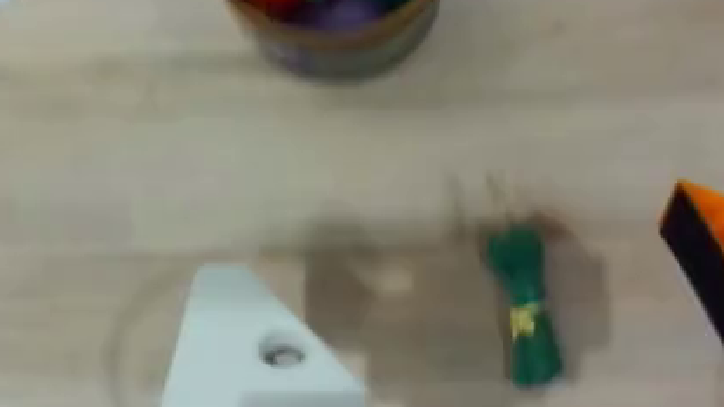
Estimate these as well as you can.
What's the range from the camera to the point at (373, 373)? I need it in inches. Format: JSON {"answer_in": 15.6}
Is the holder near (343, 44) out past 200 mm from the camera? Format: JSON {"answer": true}
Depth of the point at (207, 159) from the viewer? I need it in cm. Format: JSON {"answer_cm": 43.2}
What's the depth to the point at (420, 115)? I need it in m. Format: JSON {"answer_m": 0.432}
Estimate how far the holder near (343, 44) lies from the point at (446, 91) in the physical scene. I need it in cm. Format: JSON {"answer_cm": 10.5}
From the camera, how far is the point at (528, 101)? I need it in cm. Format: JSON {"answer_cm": 43.2}
